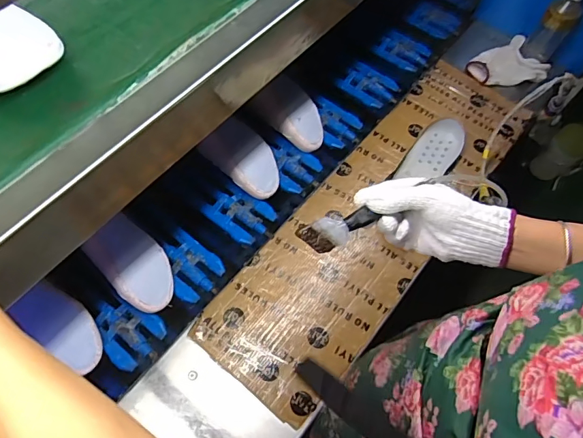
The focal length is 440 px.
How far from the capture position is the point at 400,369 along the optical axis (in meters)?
0.469

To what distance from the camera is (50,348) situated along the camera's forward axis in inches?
25.17

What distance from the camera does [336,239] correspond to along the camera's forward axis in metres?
0.470

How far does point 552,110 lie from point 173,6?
769 millimetres

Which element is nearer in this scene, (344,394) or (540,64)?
(344,394)

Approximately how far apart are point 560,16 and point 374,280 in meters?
0.607

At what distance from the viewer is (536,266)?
17.38 inches

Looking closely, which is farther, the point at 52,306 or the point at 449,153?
the point at 449,153

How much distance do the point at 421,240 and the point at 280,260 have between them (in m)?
0.302

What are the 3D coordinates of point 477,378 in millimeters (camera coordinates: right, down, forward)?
(159, 136, 376)

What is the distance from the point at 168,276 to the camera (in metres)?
0.723

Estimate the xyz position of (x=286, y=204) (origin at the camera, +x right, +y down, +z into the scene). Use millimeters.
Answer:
(-12, -35, 1045)

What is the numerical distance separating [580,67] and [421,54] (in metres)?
0.320

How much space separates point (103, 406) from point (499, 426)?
0.777ft

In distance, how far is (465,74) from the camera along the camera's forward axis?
3.013 ft

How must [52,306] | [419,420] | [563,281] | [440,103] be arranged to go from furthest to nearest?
[440,103], [52,306], [419,420], [563,281]

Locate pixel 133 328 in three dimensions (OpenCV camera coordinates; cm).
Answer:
(-25.0, 17.4, 70.0)

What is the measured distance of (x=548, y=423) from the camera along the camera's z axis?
0.730ft

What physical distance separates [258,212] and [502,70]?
579 millimetres

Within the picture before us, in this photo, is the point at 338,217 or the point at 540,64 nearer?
the point at 338,217

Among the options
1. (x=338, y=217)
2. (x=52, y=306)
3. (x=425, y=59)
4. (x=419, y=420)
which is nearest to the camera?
(x=419, y=420)

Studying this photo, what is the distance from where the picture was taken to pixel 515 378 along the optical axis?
25.8 cm

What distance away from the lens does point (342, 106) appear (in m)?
0.946
